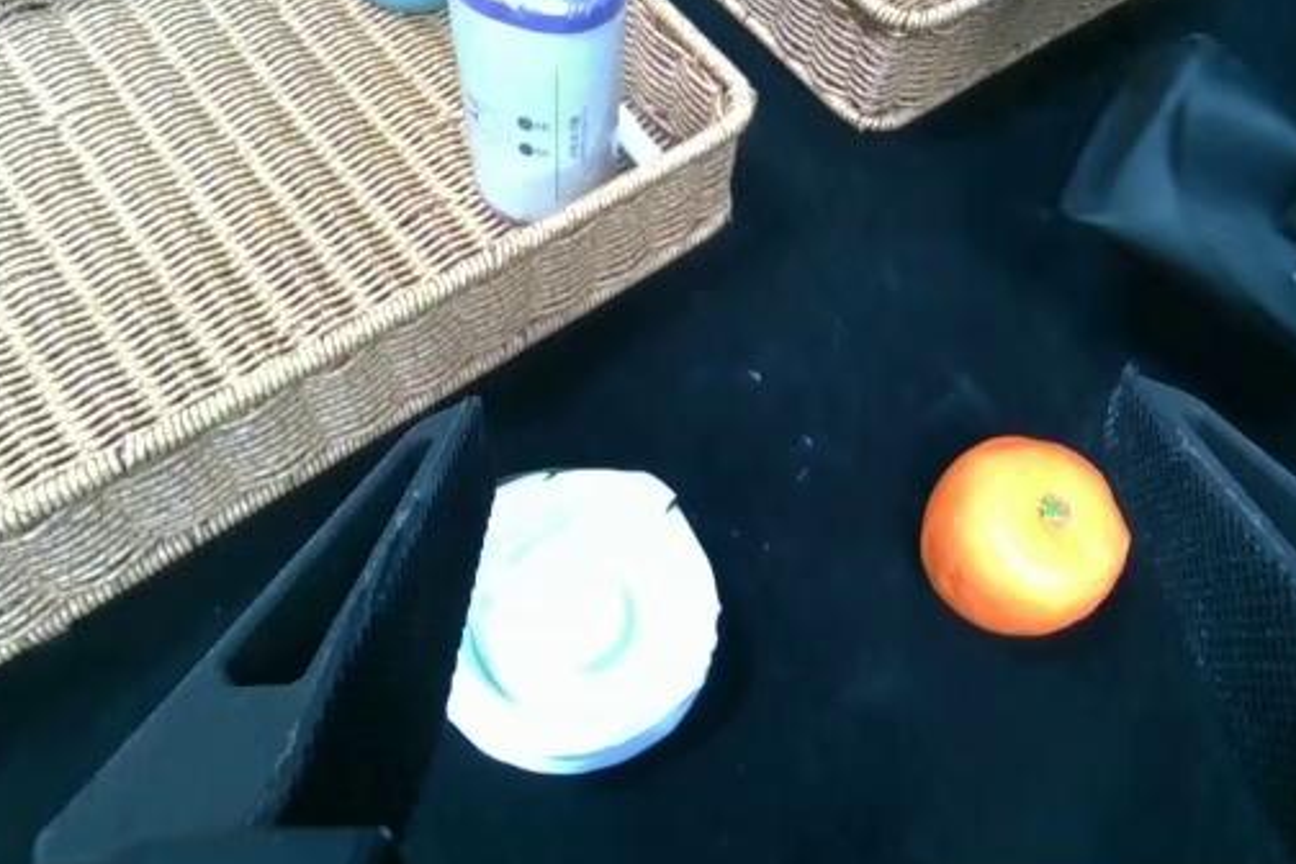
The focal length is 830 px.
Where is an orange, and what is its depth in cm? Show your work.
Position in the image: (1027, 533)
Opposite edges: (932, 491), (1114, 582)
Size in the image = √((1114 − 932)² + (582 − 491)²) = 203 px
Real size ≈ 7.1 cm
Distance from the camera = focal length × real size / size in the image = 830 × 7.1 / 203 = 29.0 cm
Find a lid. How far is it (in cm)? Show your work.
Position in the image: (585, 621)
Opposite edges: (559, 772), (628, 472)
Size in the image = √((628 − 559)² + (772 − 472)²) = 308 px
Real size ≈ 10.3 cm
Distance from the camera = focal length × real size / size in the image = 830 × 10.3 / 308 = 27.8 cm
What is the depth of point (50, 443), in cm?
30.2
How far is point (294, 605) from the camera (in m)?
0.084
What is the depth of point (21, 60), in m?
0.374
